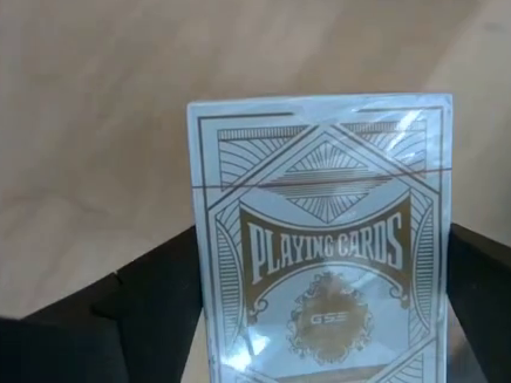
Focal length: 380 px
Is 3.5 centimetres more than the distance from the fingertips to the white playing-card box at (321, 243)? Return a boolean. true
